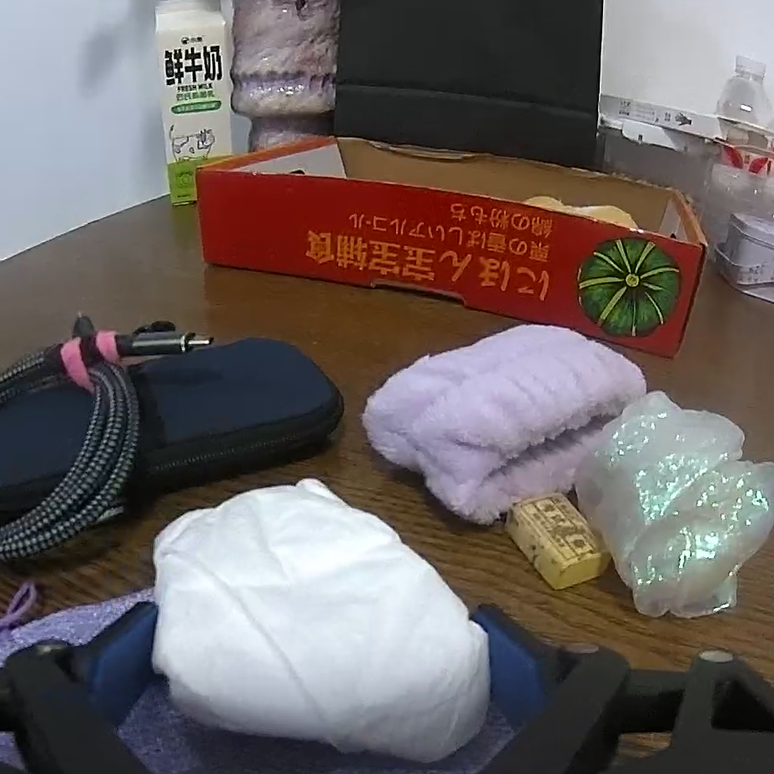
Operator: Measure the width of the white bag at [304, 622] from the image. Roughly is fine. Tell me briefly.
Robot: 7 centimeters wide.
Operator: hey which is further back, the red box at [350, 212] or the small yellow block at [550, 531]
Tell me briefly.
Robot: It's the red box.
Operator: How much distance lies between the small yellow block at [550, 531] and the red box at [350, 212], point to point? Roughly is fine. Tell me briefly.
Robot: Around 25 centimeters, point to point.
